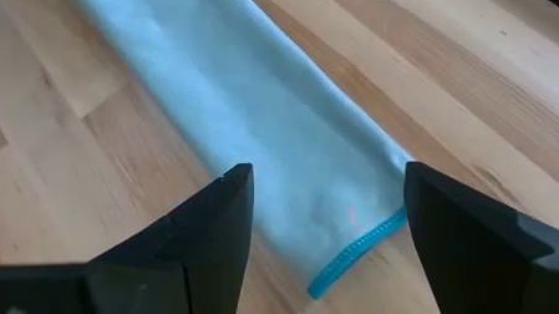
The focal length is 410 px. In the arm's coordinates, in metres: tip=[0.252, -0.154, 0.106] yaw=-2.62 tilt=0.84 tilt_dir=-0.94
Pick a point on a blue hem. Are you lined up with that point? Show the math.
Blue hem: pixel (391, 226)
Going straight down, the gripper lands at: (341, 248)
Error right in the picture ≈ 0.026 m
Error up in the picture ≈ 0.011 m
Picture right, in the arm's axes = (cos(yaw), sin(yaw)) = (cos(-2.62), sin(-2.62)) = (-0.867, -0.498)
Picture up, in the arm's axes = (-sin(yaw), cos(yaw)) = (0.498, -0.867)
Move = error right × picture right + error up × picture up = 0.026 × (-0.867, -0.498) + 0.011 × (0.498, -0.867) = (-0.017, -0.022) m
Target = tip + move = (0.252, -0.154) + (-0.017, -0.022) = (0.235, -0.176) m
Length of the move = √((-0.017)² + (-0.022)²) = 0.028 m
Lined up (within 0.02 m)? 0.028 ≥ 0.02, so no
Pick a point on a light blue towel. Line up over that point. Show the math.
Light blue towel: pixel (253, 104)
Going straight down, the gripper lands at: (341, 248)
Error right in the picture ≈ -0.052 m
Error up in the picture ≈ 0.089 m
Picture right, in the arm's axes = (cos(yaw), sin(yaw)) = (cos(-2.62), sin(-2.62)) = (-0.867, -0.498)
Picture up, in the arm's axes = (-sin(yaw), cos(yaw)) = (0.498, -0.867)
Move = error right × picture right + error up × picture up = -0.052 × (-0.867, -0.498) + 0.089 × (0.498, -0.867) = (0.089, -0.051) m
Target = tip + move = (0.252, -0.154) + (0.089, -0.051) = (0.341, -0.205) m
Length of the move = √(0.089² + (-0.051)²) = 0.103 m
Lined up before the move (within 0.02 m)? 0.103 ≥ 0.02, so no
